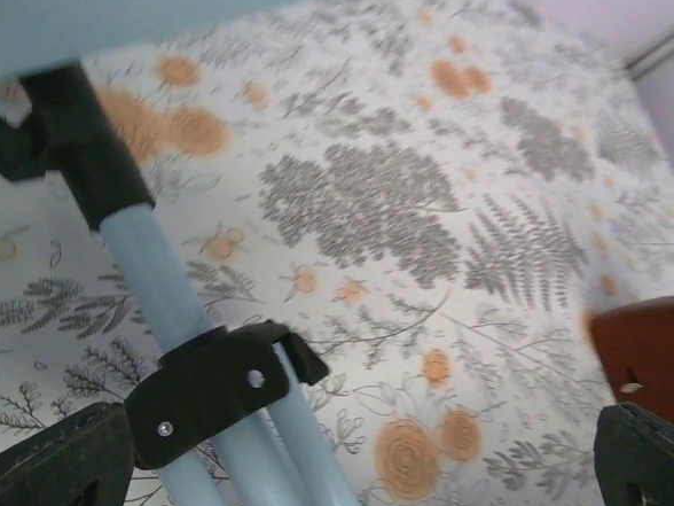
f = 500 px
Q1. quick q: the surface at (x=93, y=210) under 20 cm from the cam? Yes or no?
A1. Yes

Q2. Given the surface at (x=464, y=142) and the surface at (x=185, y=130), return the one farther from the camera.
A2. surface at (x=464, y=142)

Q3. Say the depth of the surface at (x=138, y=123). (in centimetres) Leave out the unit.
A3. 25.1

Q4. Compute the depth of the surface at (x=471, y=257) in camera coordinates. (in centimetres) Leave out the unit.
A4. 34.0

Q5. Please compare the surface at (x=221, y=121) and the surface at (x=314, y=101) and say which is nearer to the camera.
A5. surface at (x=221, y=121)

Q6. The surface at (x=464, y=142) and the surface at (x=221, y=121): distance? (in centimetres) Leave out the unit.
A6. 20.0

